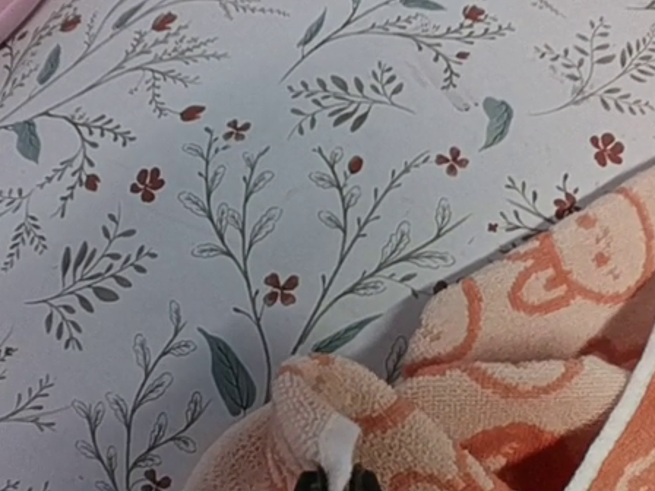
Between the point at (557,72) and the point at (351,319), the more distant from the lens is the point at (557,72).
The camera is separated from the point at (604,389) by 12.9 cm.
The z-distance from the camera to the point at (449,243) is 17.9 cm.
